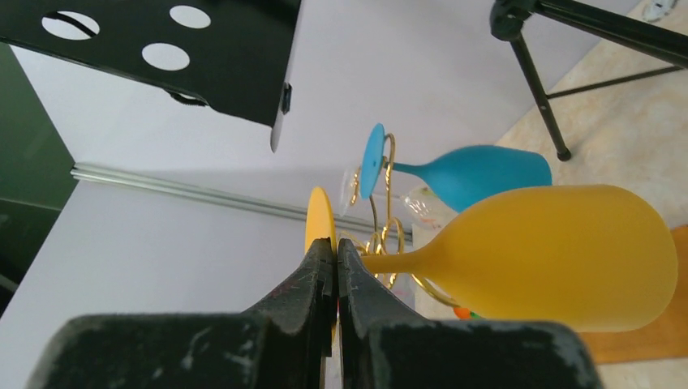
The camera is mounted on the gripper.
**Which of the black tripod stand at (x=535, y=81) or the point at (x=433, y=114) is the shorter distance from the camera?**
black tripod stand at (x=535, y=81)

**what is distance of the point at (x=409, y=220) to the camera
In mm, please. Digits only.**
1052

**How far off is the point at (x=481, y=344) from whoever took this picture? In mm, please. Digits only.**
32

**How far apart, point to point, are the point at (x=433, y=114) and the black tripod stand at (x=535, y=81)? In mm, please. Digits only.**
302

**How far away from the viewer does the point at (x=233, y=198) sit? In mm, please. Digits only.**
978

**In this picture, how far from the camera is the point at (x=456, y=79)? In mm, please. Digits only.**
618

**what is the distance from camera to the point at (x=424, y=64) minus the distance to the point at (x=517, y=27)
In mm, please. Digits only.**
298

